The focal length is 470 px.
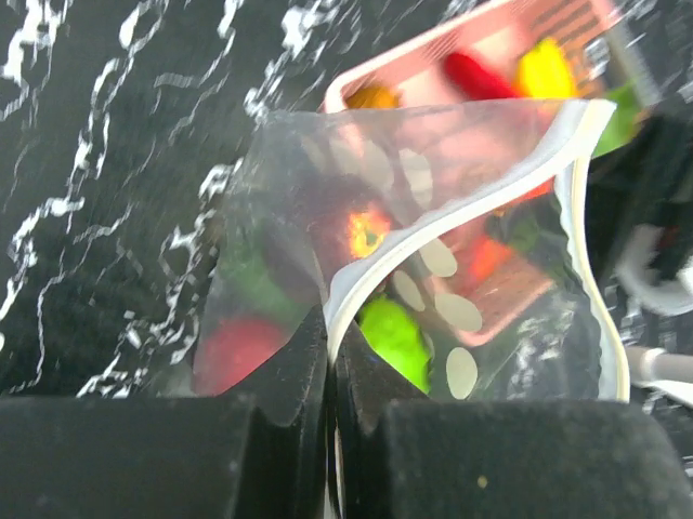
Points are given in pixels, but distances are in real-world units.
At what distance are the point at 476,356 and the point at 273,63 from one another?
0.312 metres

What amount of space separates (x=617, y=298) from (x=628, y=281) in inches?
0.93

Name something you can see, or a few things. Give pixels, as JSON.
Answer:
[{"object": "zipper", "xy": [450, 211]}]

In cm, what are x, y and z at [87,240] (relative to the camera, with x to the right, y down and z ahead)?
(-17.8, -1.3, 31.5)

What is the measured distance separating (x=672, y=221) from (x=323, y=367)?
0.211 metres

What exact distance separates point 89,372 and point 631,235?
0.330 metres

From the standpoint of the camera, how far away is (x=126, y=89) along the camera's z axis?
1.090 feet

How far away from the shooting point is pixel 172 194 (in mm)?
339

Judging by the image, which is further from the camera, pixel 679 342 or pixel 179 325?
pixel 679 342

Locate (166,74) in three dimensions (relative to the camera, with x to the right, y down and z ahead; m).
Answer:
(-0.134, -0.138, 0.344)

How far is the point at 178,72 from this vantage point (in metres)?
0.347

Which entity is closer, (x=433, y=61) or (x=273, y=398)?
(x=273, y=398)

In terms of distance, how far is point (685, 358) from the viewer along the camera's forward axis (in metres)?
0.424

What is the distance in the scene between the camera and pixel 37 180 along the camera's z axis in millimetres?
307

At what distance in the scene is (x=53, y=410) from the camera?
0.106 ft

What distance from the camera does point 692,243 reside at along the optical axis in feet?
0.723

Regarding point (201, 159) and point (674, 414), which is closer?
point (201, 159)

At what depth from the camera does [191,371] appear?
0.334 metres
